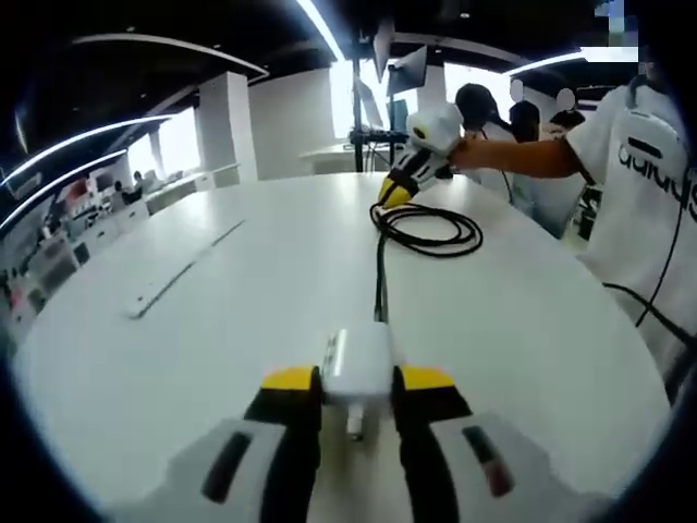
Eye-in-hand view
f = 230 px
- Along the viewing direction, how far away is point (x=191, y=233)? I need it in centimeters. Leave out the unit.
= 38.8
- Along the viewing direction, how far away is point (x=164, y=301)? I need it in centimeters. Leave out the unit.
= 20.3
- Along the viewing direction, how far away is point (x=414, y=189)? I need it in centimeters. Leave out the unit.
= 33.4
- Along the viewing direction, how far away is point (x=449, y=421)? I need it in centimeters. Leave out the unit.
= 5.8
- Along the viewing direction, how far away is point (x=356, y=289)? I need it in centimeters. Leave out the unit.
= 21.4
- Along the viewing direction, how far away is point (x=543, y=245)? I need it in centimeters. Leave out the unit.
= 26.2
